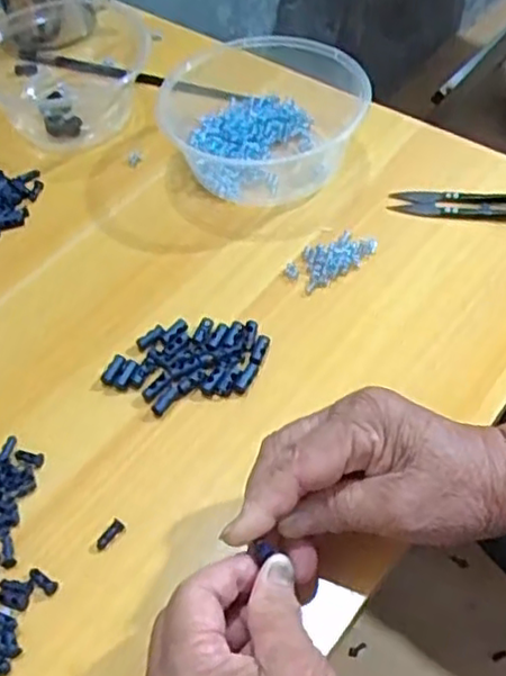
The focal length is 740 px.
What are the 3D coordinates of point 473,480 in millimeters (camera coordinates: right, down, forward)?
(96, 62, 316)

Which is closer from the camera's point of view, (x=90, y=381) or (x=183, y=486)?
(x=183, y=486)

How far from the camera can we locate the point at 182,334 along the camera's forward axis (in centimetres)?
44.8

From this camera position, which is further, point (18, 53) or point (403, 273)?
point (18, 53)

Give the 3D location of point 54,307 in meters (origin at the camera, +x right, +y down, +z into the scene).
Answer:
(-0.126, -0.019, 0.474)

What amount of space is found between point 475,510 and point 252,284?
0.220 meters

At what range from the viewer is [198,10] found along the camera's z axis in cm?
90.0

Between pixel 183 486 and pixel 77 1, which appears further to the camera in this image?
pixel 77 1

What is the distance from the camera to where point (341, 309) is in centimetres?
46.3

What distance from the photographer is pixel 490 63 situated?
123.2 cm

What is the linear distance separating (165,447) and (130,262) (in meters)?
0.143

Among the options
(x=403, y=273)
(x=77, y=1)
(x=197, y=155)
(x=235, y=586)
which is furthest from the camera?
(x=77, y=1)

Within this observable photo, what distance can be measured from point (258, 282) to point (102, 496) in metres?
0.172

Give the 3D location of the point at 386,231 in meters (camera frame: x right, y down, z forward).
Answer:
(0.089, -0.071, 0.495)

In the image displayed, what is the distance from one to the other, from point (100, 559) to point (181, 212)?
0.823 feet

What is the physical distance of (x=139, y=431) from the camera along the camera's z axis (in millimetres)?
414

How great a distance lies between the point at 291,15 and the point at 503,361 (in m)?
0.784

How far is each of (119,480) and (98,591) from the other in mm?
59

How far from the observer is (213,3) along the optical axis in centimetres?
91.4

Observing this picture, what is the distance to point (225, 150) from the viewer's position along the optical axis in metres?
0.540

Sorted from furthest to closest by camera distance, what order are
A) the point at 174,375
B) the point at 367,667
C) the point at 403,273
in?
1. the point at 367,667
2. the point at 403,273
3. the point at 174,375

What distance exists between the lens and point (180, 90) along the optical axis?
1.957ft

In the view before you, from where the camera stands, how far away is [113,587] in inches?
14.19
